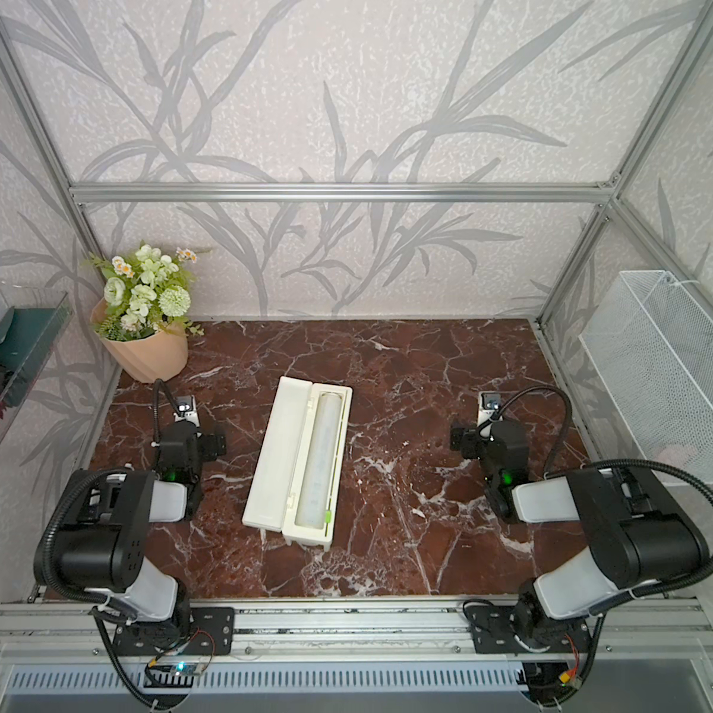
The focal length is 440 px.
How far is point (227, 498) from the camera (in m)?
0.91
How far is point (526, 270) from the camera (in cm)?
115.7
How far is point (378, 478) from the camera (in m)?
0.93
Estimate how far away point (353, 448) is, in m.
0.98
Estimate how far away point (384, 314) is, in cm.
126.7
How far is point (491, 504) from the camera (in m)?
0.74
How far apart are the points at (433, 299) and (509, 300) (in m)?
0.21
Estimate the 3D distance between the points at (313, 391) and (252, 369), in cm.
21.1
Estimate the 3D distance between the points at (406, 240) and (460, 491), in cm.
60.3
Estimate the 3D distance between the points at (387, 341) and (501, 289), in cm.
35.0
